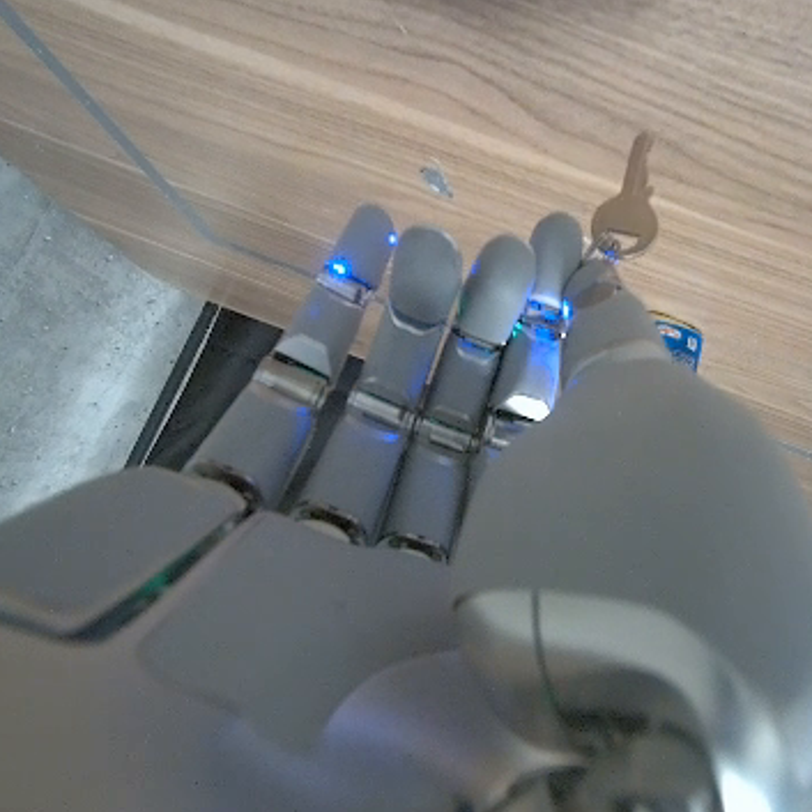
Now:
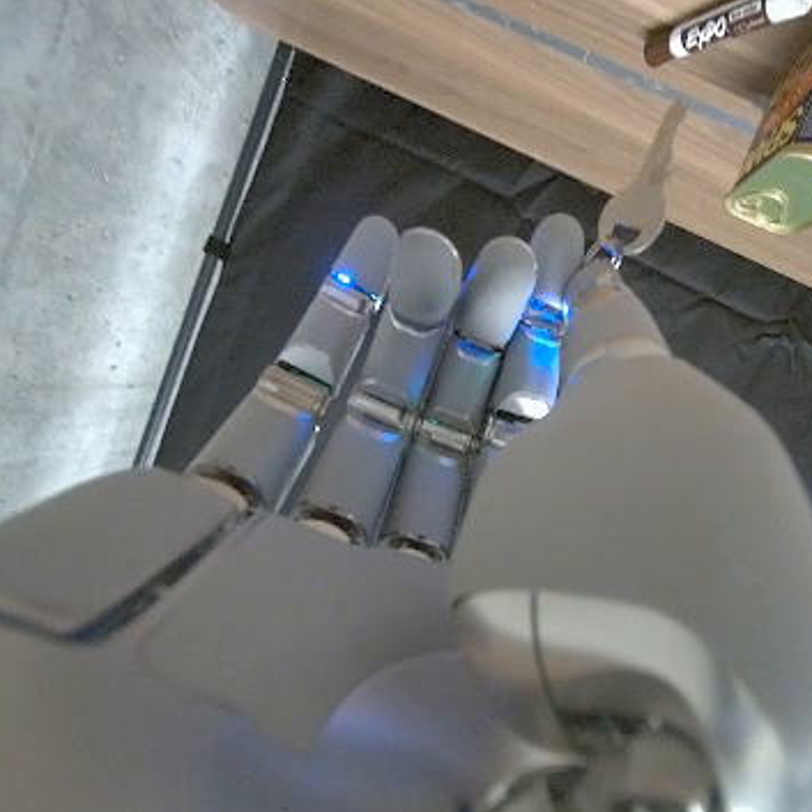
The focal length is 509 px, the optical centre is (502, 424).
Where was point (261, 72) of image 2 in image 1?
[189, 321]
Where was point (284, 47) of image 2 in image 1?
[210, 305]
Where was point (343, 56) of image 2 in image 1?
[264, 314]
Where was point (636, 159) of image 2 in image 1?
hidden
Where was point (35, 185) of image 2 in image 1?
out of view
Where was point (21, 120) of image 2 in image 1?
out of view
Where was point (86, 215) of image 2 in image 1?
out of view
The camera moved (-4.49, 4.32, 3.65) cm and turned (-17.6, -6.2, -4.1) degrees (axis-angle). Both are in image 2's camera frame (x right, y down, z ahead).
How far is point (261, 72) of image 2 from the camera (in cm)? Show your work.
In image 1: (189, 321)
Lens distortion: small, but non-square pixels can throw off triangulation
Estimated depth ~ 75.4 cm
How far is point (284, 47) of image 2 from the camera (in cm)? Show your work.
In image 1: (210, 305)
Lens distortion: small, but non-square pixels can throw off triangulation
Estimated depth ~ 68.6 cm
